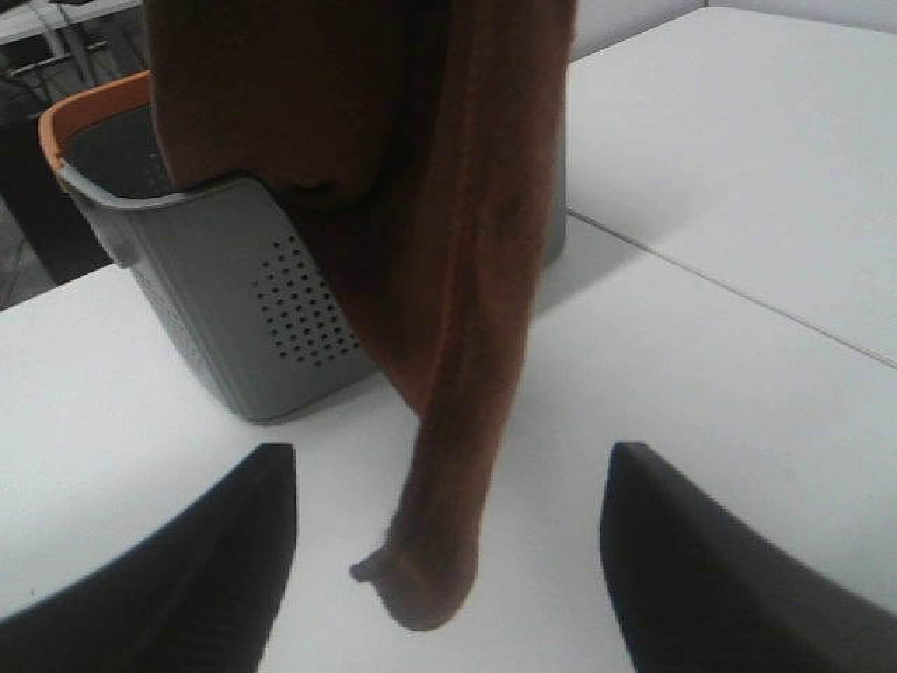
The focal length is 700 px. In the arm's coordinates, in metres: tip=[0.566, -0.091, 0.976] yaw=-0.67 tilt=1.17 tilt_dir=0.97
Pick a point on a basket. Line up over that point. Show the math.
Basket: pixel (238, 293)
Spot straight below the gripper: below the image
Gap right in the image ~ -0.133 m
Gap up in the image ~ 0.219 m
Image right, in the arm's axes = (cos(yaw), sin(yaw)) = (cos(-0.67), sin(-0.67)) = (0.784, -0.621)
Image up, in the arm's axes = (-sin(yaw), cos(yaw)) = (0.621, 0.784)
Move = gap right * image right + gap up * image up = -0.133 * (0.784, -0.621) + 0.219 * (0.621, 0.784) = (0.032, 0.254) m
New position = tip + move = (0.566, -0.091) + (0.032, 0.254) = (0.598, 0.163) m
Distance to move = sqrt(0.032**2 + 0.254**2) = 0.256 m
Lined up before moving (within 0.02 m)? 0.256 >= 0.02, so no
